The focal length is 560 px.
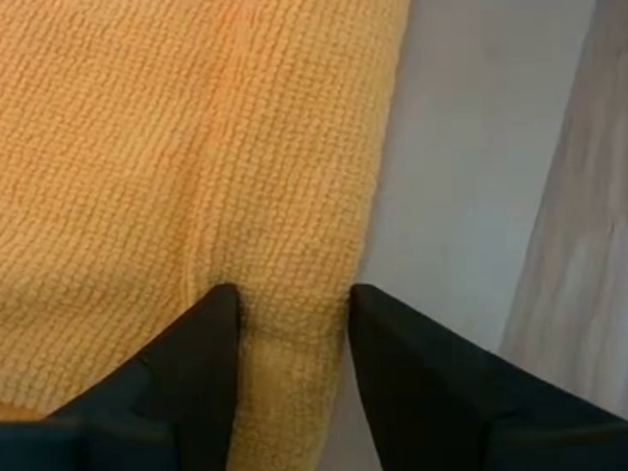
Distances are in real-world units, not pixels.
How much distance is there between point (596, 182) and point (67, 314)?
0.357ft

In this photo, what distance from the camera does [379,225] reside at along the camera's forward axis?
0.115 metres

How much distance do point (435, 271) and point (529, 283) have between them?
1.8 centimetres

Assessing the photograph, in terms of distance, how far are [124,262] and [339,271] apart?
0.042m

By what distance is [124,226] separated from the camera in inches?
4.24

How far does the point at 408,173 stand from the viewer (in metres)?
0.116

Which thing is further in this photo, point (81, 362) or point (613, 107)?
point (613, 107)

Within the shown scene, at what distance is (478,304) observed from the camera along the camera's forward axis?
0.368 ft

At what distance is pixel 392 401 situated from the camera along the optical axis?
0.281 feet

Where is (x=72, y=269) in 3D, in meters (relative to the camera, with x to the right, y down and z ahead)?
(-0.047, 0.007, 0.104)

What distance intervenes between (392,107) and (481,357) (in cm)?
6.1

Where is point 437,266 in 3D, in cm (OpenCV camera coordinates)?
(2.4, 0.6, 11.3)

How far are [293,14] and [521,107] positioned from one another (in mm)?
51

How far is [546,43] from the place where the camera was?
0.124 m

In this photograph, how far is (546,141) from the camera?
0.394ft

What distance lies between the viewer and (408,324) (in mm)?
88

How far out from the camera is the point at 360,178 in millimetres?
112

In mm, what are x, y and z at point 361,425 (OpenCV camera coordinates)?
(9, 37, 113)

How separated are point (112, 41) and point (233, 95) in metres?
0.032
